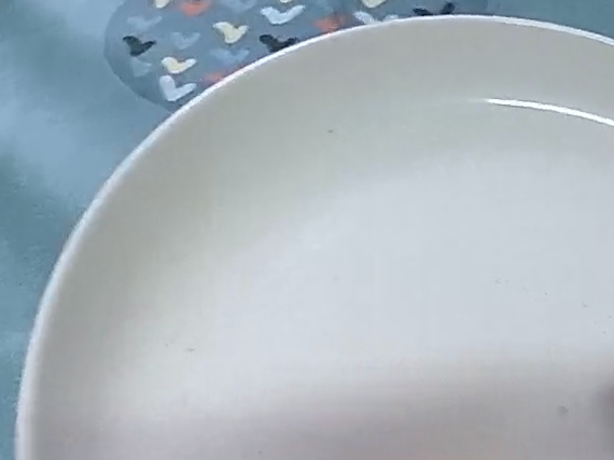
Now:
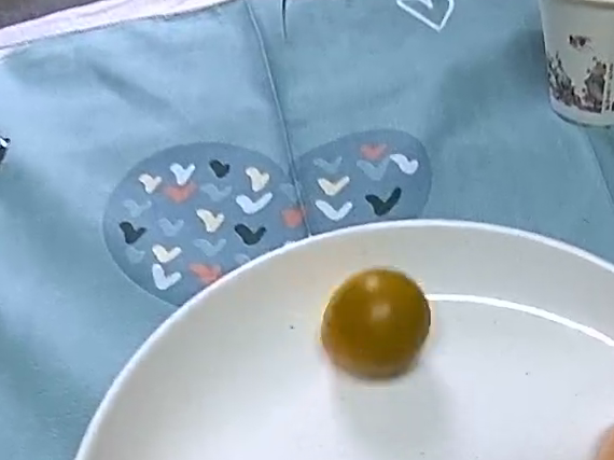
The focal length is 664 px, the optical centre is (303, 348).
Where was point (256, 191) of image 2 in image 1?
[285, 2]
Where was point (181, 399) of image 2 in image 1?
[192, 206]
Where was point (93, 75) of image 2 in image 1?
out of view
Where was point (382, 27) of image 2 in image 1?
out of view
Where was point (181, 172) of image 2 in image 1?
out of view
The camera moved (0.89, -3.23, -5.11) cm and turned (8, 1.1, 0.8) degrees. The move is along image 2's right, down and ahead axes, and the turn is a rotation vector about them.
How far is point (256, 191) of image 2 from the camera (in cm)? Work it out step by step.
In image 1: (285, 2)
Lens distortion: too large to triangulate
Depth by eye ~ 32.7 cm
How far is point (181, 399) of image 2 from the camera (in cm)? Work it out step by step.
In image 1: (192, 206)
Lens distortion: small
Without the rotation = (192, 206) rotated by (-8, -1.1, -0.8) degrees = (180, 302)
Disparity in y = 302 - 399 = -97 px
Pixels from centre = 302 - 348 = -46 px
Depth = (focal length * move down - pixels from centre * move ahead) / disparity = (664 * (-3.23) - (-46) * (-5.11)) / (-97) = (-2144.72 - 235.06) / (-97) = -2379.78 / (-97) = 24.5 cm
